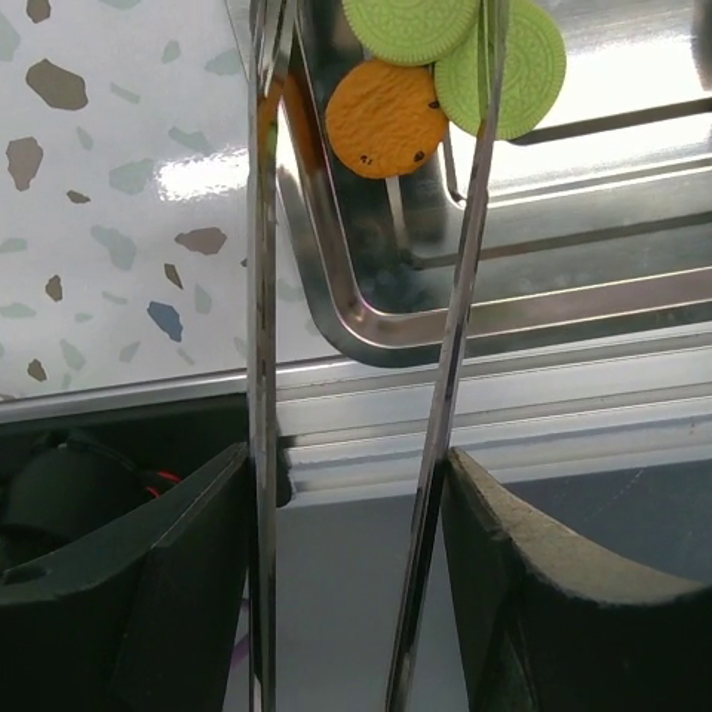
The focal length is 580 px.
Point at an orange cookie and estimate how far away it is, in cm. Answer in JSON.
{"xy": [384, 119], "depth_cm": 20.5}
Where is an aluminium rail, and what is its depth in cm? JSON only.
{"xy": [562, 401], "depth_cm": 28.3}
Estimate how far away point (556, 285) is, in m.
0.25
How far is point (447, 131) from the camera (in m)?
0.22
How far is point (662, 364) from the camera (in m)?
0.27
